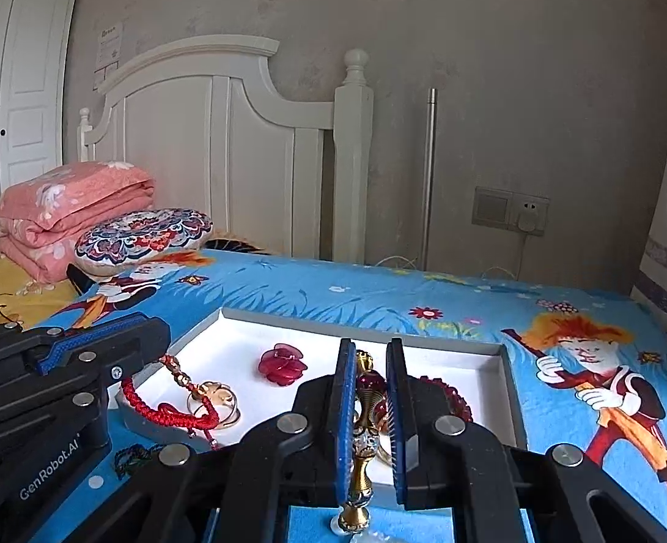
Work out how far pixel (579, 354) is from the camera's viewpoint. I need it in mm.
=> 342 mm
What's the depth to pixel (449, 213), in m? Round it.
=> 0.85 m
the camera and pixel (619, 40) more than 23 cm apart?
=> Yes
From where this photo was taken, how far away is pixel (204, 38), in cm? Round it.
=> 94 cm
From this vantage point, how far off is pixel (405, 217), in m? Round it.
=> 0.90 m
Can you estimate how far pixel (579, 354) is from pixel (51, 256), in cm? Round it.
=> 125 cm
